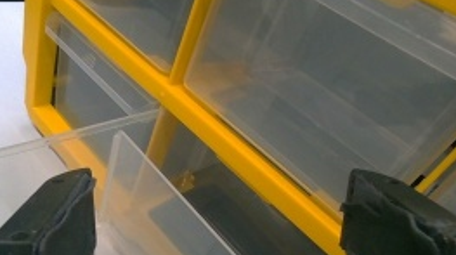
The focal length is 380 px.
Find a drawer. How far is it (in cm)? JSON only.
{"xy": [347, 75], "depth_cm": 13.9}
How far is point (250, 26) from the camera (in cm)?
16.1
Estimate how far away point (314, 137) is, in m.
0.155
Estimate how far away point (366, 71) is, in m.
0.134
